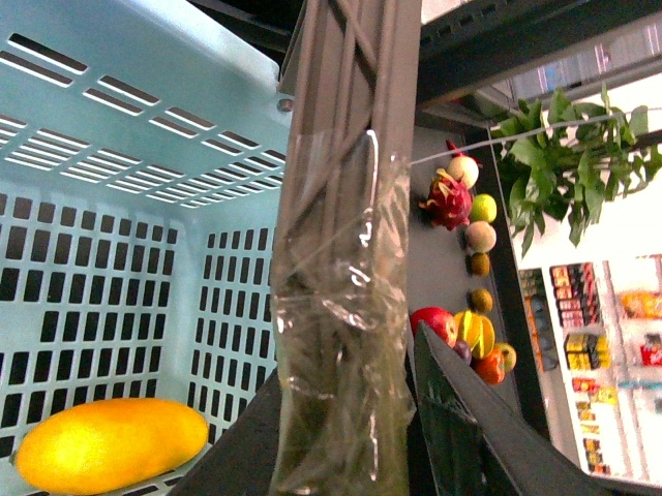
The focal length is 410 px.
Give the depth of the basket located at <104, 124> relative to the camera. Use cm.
20.8 centimetres.
